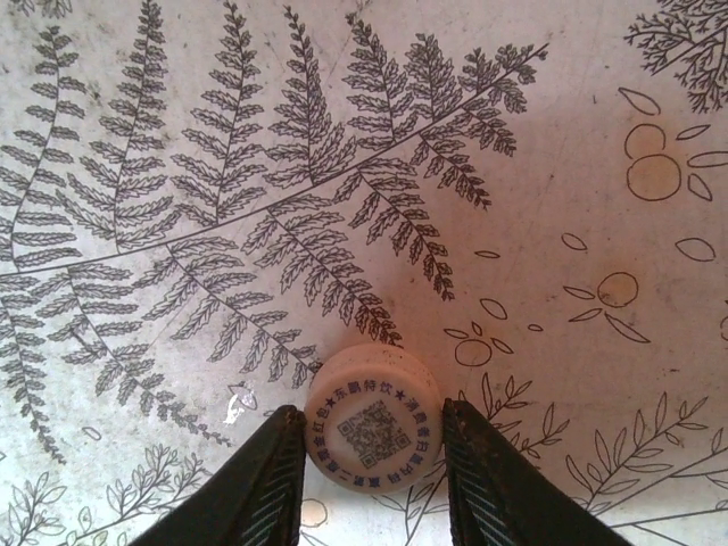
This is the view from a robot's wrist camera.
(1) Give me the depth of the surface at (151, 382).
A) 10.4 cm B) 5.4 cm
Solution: A
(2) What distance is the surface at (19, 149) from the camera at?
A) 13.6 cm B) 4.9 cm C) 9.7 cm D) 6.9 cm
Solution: C
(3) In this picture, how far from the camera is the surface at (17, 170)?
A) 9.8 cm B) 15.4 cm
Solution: A
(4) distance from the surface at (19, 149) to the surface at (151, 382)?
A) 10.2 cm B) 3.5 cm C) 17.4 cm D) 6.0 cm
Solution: D
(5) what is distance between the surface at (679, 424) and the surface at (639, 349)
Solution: 2.0 cm
